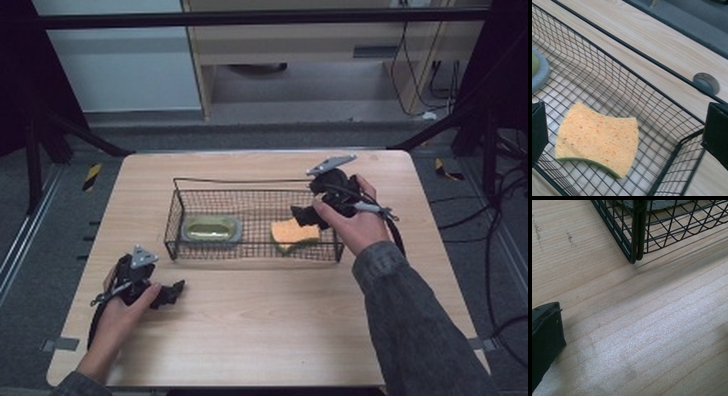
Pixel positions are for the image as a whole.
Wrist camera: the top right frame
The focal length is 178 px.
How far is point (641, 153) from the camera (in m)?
0.24
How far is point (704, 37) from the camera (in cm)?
124.4
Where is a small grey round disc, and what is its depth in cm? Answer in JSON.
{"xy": [707, 82], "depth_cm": 31.7}
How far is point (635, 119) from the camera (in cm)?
23.6
